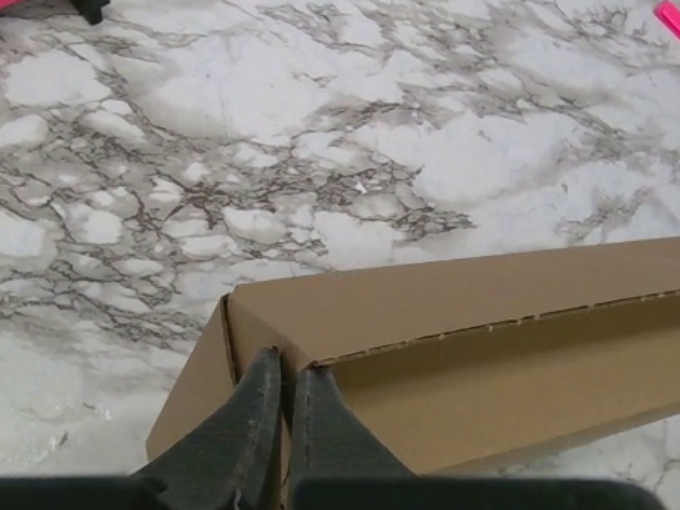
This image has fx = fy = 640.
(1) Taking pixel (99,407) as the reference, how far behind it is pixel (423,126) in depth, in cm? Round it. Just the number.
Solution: 16
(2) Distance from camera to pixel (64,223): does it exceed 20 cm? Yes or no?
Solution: yes
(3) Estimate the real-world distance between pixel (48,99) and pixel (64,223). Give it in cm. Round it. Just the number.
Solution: 8
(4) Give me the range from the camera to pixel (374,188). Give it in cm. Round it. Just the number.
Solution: 44
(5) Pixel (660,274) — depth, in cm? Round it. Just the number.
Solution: 21
